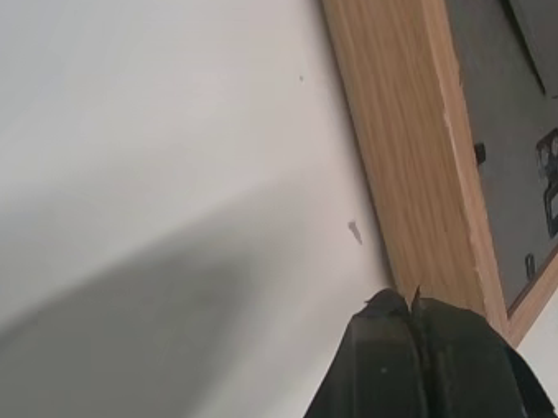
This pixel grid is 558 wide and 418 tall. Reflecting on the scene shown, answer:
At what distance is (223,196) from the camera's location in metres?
0.123

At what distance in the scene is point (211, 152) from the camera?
122 millimetres

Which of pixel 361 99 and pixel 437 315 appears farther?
pixel 361 99

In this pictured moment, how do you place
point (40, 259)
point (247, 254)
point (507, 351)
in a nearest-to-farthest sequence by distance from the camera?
point (507, 351) → point (40, 259) → point (247, 254)

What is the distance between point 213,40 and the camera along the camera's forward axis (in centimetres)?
12.4

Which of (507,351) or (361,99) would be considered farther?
(361,99)

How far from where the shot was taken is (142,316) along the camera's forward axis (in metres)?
0.109

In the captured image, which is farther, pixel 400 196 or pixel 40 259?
pixel 400 196

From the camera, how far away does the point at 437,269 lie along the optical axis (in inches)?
5.65

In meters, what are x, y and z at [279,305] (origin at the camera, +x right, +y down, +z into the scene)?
(0.000, 0.020, 0.135)

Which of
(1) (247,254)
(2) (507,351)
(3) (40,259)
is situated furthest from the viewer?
(1) (247,254)

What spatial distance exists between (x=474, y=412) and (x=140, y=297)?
0.204 ft

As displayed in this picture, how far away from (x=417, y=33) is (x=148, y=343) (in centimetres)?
7.8

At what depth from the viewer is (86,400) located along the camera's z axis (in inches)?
3.98

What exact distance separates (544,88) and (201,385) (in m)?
0.125

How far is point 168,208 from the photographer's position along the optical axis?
114 millimetres

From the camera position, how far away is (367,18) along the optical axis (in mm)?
135

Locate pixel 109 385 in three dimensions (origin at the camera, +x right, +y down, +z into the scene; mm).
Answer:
(-27, 28, 104)

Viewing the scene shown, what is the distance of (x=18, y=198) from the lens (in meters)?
0.096

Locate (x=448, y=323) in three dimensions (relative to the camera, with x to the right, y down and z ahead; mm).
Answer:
(21, 15, 80)

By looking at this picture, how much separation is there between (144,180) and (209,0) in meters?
0.037

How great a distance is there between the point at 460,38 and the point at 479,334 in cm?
8.1

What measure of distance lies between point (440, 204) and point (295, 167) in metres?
0.032
